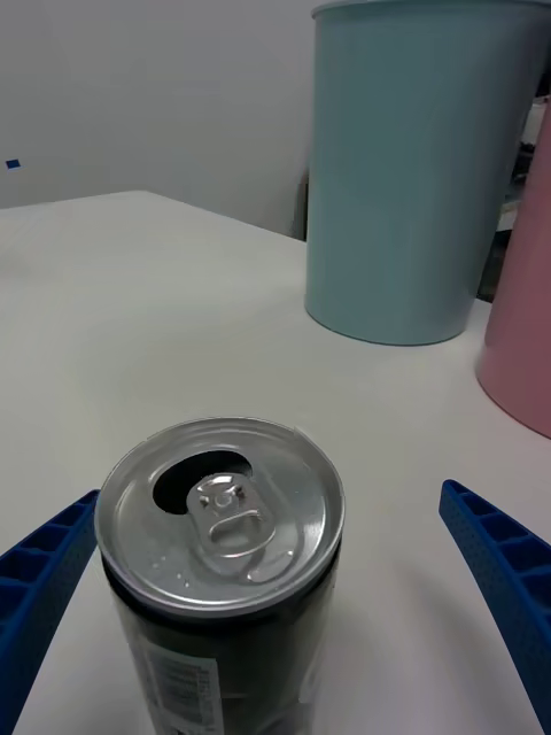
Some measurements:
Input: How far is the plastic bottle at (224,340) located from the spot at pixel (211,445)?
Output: No plastic bottle in view, so I can't say.
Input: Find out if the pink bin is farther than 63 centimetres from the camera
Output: No.
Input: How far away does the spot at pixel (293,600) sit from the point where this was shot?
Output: The spot at pixel (293,600) lies at roughly 8.1 centimetres from the camera.
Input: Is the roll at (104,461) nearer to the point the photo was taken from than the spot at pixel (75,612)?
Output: I'd need a view that shows the roll, and this one doesn't.
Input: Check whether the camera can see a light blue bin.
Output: Yes.
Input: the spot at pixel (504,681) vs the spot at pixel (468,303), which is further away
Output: Given the spot at pixel (504,681) and the spot at pixel (468,303), the farther one from the lens is the spot at pixel (468,303).
